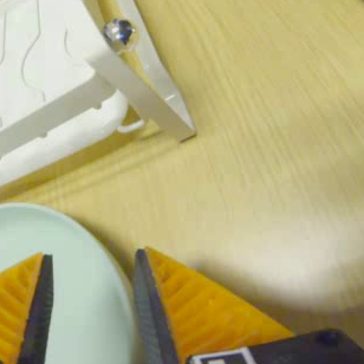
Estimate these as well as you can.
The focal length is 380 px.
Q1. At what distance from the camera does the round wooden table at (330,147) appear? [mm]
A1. Roughly 176 millimeters.

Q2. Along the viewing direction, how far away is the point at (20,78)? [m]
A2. Roughly 0.289 meters.

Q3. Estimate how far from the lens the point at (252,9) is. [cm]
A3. Roughly 22.7 centimeters.

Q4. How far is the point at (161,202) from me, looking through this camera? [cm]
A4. Roughly 20.2 centimeters.

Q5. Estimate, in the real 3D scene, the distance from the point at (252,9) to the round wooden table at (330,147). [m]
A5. Roughly 0.124 meters.

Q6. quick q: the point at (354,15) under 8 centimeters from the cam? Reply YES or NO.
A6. NO.

